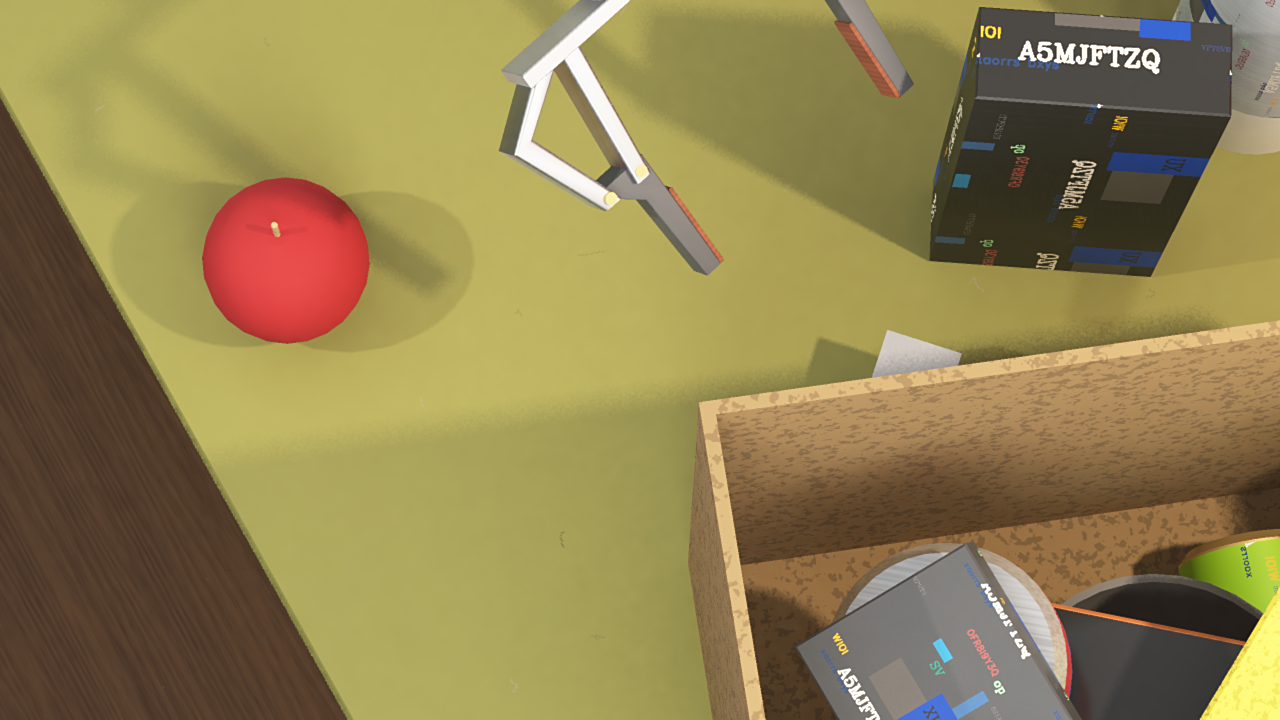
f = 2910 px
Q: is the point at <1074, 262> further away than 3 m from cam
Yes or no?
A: no
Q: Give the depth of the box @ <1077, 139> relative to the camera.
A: 1.071 m
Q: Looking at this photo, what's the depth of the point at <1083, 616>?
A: 1.053 m
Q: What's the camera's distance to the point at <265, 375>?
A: 1.191 m
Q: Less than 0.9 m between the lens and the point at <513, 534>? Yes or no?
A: no
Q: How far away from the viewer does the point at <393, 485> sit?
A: 1.177 m
